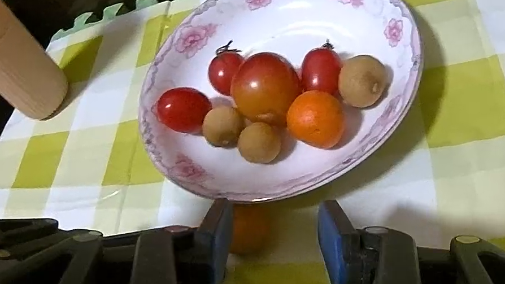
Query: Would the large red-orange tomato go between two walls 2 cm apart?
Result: no
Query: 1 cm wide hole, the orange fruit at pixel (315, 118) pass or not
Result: no
